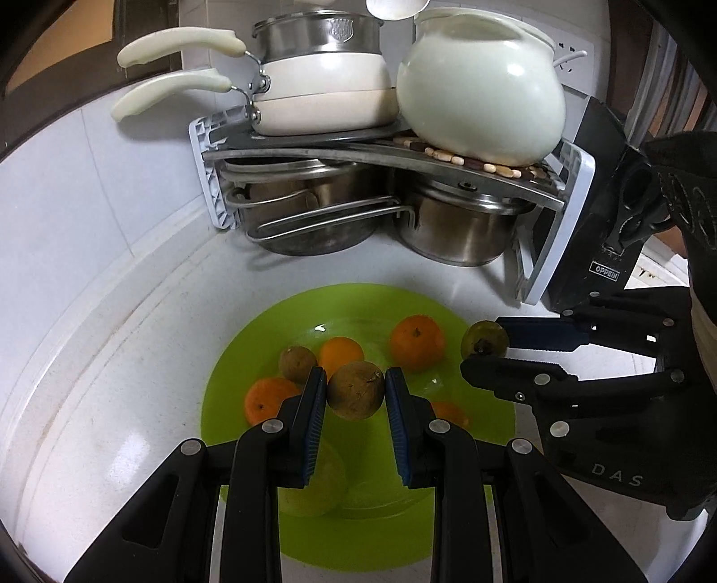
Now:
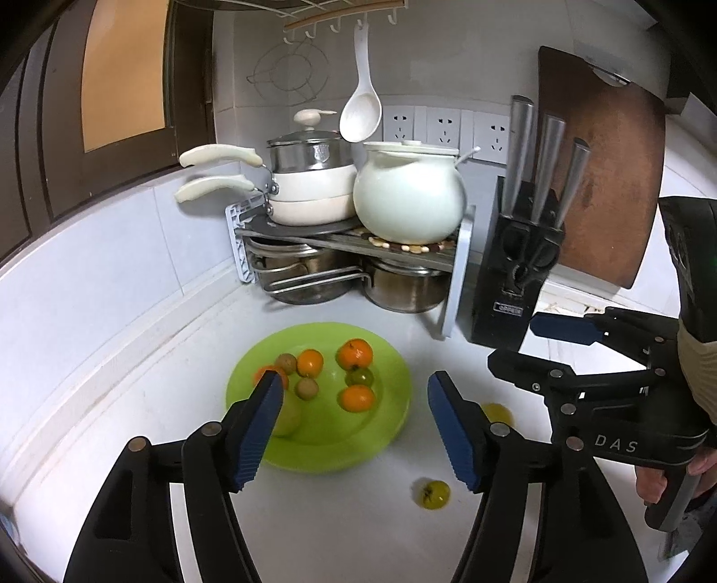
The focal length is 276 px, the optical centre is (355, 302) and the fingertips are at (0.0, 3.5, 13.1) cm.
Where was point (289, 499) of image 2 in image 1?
out of view
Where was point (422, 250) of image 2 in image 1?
[513, 173]
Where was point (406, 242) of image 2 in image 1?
[490, 158]
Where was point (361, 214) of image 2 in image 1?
[412, 112]
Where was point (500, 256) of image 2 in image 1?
[610, 202]
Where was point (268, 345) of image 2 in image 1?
[262, 331]
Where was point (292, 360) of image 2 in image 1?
[309, 359]
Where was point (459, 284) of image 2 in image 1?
[570, 228]
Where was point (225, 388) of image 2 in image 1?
[200, 403]
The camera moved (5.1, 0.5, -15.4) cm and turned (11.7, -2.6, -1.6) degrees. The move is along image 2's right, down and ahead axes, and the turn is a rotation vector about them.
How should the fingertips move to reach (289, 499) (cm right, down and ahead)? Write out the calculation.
Same point in image 1: out of view, so can't triangulate
Estimated depth ≈ 20.9 cm
Right of the camera ≈ -6.3 cm
Down from the camera ≈ 18.8 cm
From the fingertips = (right, down, depth) - fingertips = (-6.3, 18.8, 20.9) - (0.0, 3.5, 13.1) = (-6.3, 15.3, 7.8) cm
Is that point where the fingertips would close? no
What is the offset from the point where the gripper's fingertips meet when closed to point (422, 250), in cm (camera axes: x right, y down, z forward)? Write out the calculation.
Same point in image 1: (513, 173)
Lens distortion: too large to triangulate
Estimated depth ≈ 34.5 cm
Right of the camera ≈ 8.7 cm
Down from the camera ≈ -6.8 cm
From the fingertips = (right, down, depth) - fingertips = (8.7, -6.8, 34.5) - (0.0, 3.5, 13.1) = (8.7, -10.3, 21.4) cm
Is that point where the fingertips would close? no
